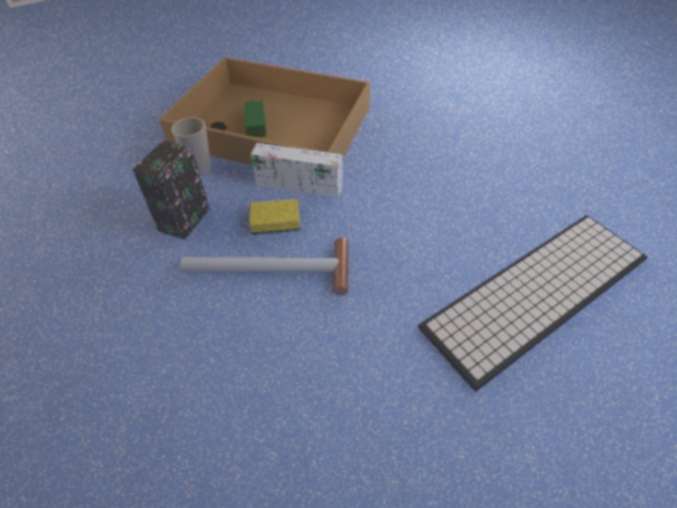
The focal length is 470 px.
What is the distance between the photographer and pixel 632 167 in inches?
40.13

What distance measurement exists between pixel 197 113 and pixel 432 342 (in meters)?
0.80

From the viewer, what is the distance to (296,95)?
3.966ft

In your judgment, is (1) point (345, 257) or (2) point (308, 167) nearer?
(1) point (345, 257)

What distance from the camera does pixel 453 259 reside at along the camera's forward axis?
2.824ft

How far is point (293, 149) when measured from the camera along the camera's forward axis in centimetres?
93.3

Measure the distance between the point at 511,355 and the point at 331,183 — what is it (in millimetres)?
457

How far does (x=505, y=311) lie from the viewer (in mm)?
773

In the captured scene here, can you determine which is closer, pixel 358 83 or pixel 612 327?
pixel 612 327

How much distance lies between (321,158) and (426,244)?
0.26 metres

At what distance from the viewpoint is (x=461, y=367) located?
2.340 ft

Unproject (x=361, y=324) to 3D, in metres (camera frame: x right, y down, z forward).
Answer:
(0.038, 0.114, 0.777)

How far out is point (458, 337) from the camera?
0.74 meters

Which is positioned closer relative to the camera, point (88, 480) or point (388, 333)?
point (88, 480)

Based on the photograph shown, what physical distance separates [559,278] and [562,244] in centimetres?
8.1

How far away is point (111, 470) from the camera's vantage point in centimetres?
64.4

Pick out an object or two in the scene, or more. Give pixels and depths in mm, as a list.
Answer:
- sponge (275, 216): 892 mm
- box (296, 170): 931 mm
- cup (194, 140): 939 mm
- block (254, 118): 1085 mm

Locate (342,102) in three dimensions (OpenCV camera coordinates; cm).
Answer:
(1.0, -38.9, 118.0)
